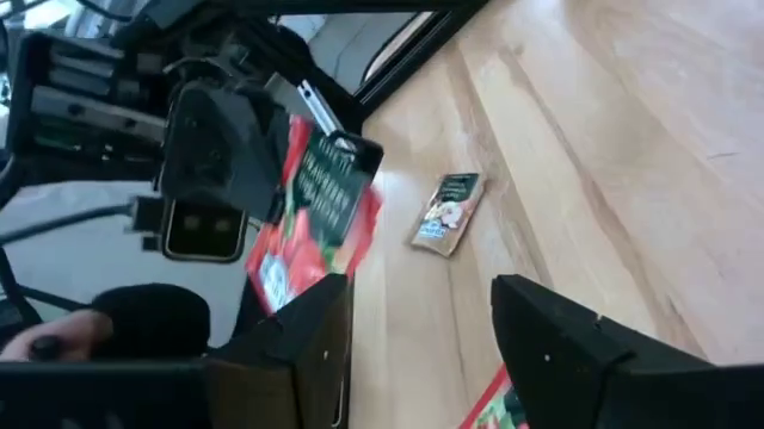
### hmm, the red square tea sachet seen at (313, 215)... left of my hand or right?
Compared with the jaws, the red square tea sachet seen at (313, 215) is off to the left.

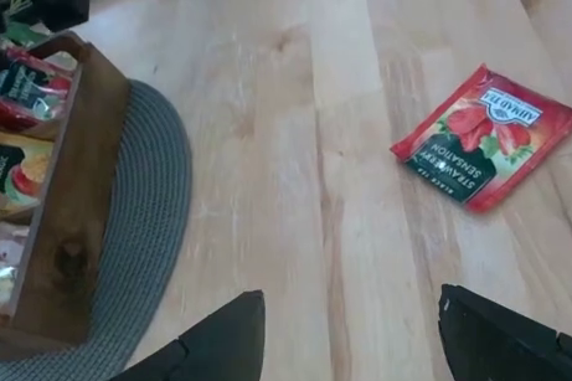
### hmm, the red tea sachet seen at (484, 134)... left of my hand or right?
Compared with the jaws, the red tea sachet seen at (484, 134) is off to the right.

